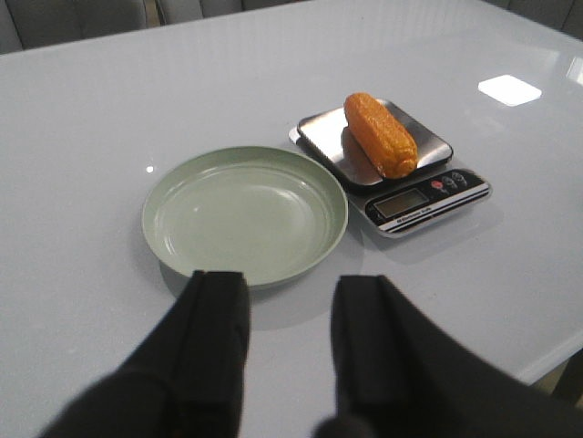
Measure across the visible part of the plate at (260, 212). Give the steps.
Physical size ≈ 19.5 cm
Edge pixels: (147, 199), (344, 230)
Size in pixels = √((344 - 147)² + (230 - 199)²) = 199 px
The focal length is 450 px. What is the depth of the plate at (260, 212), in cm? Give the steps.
Depth = focal length × physical size / size in pixels = 450 × 19.5 / 199 = 44.1 cm
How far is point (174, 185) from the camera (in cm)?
46.9
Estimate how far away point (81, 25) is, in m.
1.006
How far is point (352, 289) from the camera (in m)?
0.104
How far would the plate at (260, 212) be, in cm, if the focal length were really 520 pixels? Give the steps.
Depth = focal length × physical size / size in pixels = 520 × 19.5 / 199 = 51.0 cm
